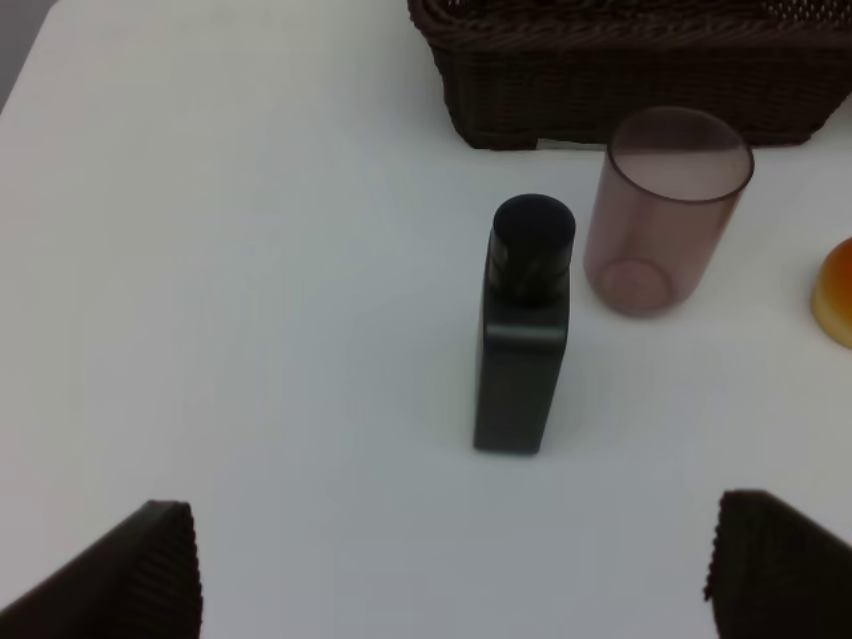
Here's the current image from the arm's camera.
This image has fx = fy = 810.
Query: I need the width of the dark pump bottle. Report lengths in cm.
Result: about 3.4cm
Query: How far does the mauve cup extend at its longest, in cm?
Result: about 10.6cm
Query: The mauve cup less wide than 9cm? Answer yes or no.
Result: yes
